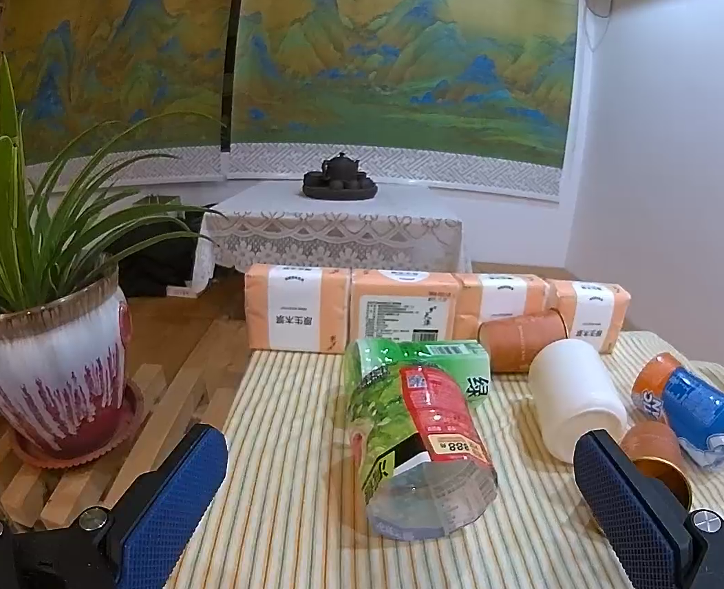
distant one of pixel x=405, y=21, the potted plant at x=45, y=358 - Pixel x=405, y=21.
